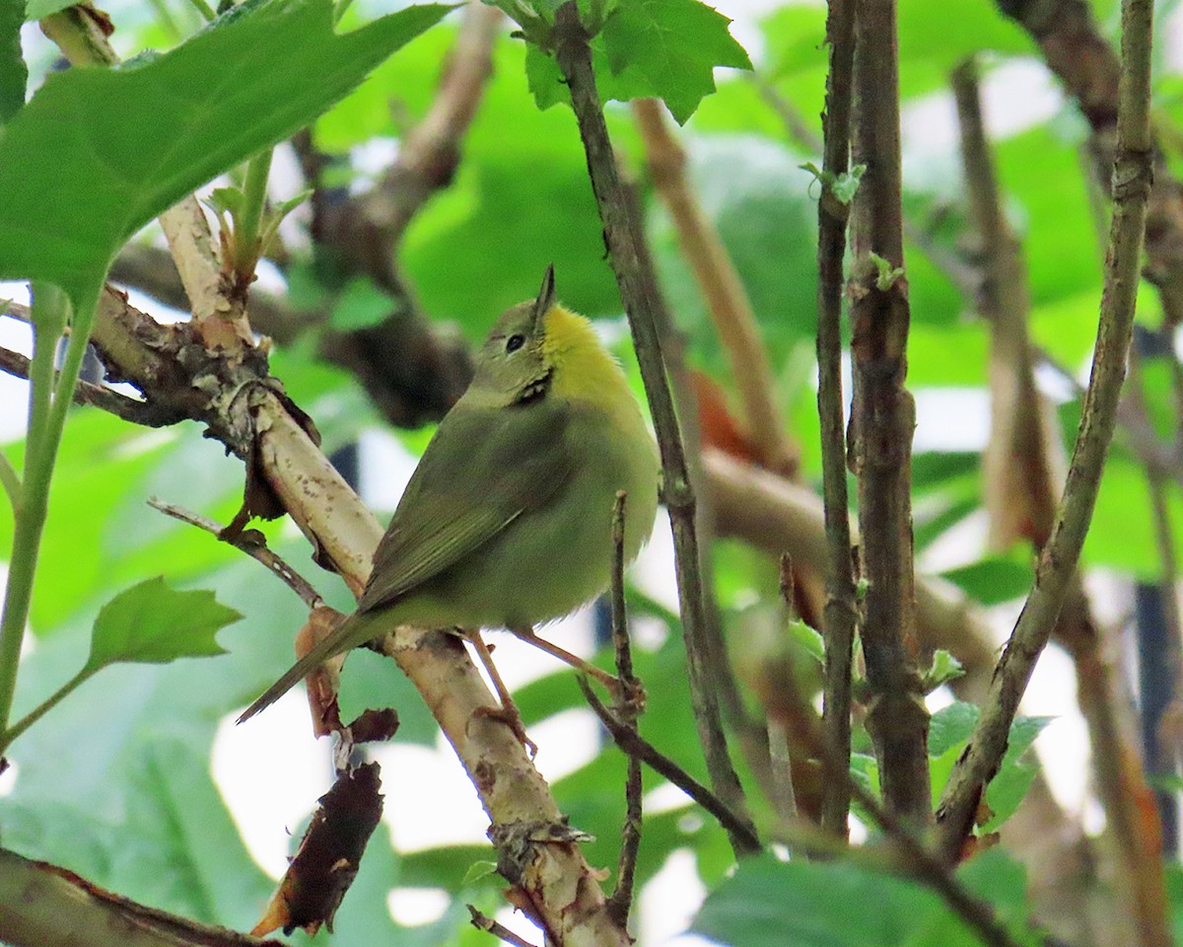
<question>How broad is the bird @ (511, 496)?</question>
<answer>Around 41 millimetres.</answer>
